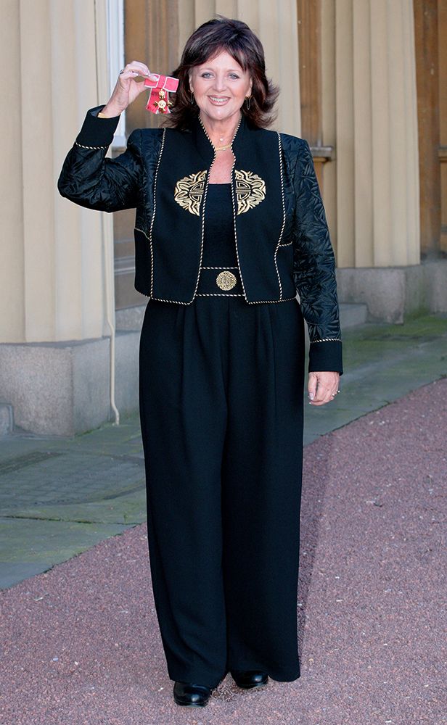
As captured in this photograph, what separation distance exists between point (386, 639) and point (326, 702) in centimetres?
58

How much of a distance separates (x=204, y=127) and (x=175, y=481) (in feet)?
3.31

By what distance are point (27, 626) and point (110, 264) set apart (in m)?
3.95

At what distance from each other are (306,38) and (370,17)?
0.67 metres

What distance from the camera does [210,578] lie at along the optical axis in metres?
3.74

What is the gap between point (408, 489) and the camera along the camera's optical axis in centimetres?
641

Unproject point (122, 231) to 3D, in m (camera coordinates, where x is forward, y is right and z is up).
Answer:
(9.33, -0.72, 0.93)

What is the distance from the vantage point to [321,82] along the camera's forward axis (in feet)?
44.3

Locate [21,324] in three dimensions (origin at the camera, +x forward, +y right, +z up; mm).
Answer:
(7883, -1215, 229)

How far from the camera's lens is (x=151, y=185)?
3664 mm

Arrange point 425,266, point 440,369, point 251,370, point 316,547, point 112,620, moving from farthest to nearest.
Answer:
point 425,266, point 440,369, point 316,547, point 112,620, point 251,370

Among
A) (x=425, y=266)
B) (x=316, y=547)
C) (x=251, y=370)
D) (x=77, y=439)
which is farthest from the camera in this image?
(x=425, y=266)

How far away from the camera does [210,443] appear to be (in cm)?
370

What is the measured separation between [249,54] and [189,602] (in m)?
1.54

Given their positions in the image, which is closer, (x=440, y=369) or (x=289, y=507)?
(x=289, y=507)

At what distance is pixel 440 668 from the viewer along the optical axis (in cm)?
399

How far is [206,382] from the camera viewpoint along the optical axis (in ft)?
12.1

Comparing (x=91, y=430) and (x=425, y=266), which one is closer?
(x=91, y=430)

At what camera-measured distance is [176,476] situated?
3.71m

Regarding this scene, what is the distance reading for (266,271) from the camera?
3660 millimetres

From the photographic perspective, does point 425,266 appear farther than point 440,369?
Yes

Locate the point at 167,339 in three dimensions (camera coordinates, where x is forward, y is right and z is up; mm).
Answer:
(3707, -159, 65)

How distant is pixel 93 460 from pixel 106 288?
137 cm
